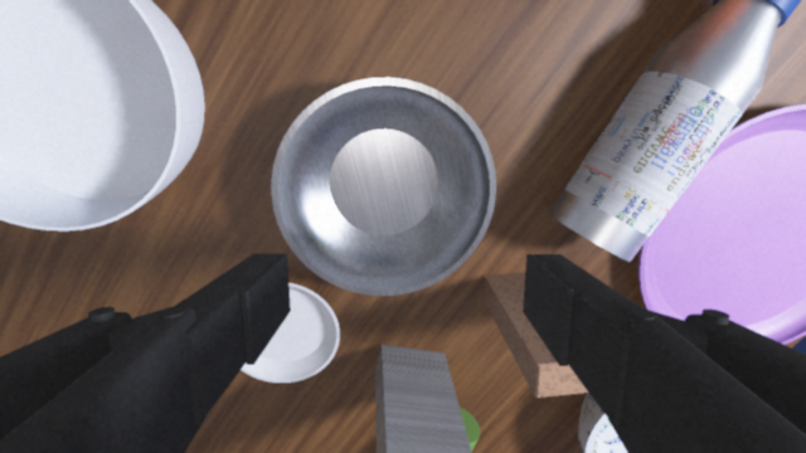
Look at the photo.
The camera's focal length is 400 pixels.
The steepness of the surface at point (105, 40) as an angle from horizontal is 0 deg.
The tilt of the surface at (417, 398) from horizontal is 90 deg.
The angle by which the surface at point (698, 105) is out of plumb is 68 deg.
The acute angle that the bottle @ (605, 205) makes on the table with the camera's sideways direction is 61 deg.
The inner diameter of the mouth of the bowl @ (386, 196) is 102 millimeters.
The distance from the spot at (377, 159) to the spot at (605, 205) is 114 millimeters.
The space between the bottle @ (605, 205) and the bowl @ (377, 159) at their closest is 34 millimeters.
